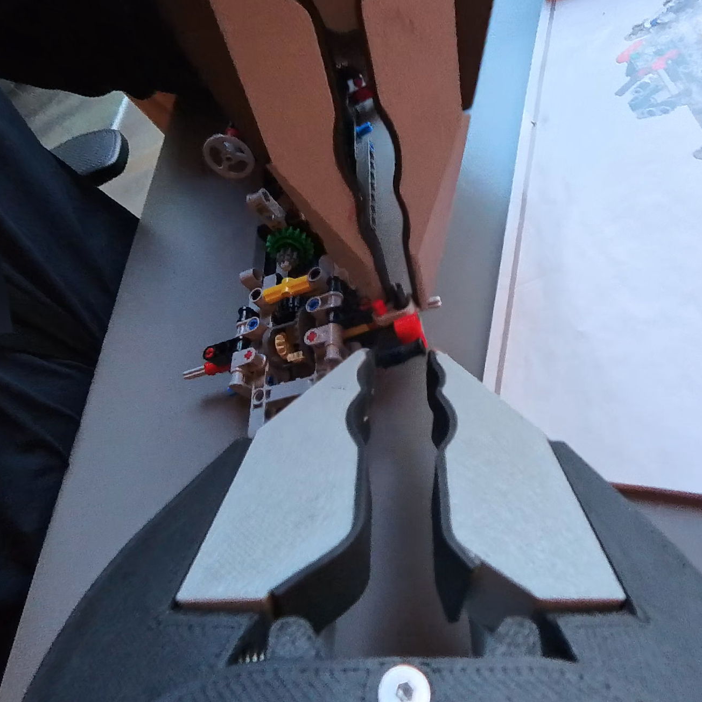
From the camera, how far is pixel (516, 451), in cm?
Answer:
approx. 8.7 cm
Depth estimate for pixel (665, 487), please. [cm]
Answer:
approx. 11.4 cm
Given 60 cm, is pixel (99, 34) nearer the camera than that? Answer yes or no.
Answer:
yes
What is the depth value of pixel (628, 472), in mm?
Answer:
approx. 121 mm
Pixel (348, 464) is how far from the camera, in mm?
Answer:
approx. 87 mm
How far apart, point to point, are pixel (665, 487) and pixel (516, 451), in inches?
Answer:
approx. 2.6 in
